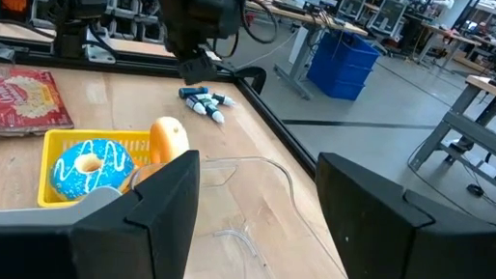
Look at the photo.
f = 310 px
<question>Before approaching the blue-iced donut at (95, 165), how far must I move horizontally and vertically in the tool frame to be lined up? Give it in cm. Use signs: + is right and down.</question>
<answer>-15.1, 11.7</answer>
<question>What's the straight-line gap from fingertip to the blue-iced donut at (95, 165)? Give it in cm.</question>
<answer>27.1</answer>
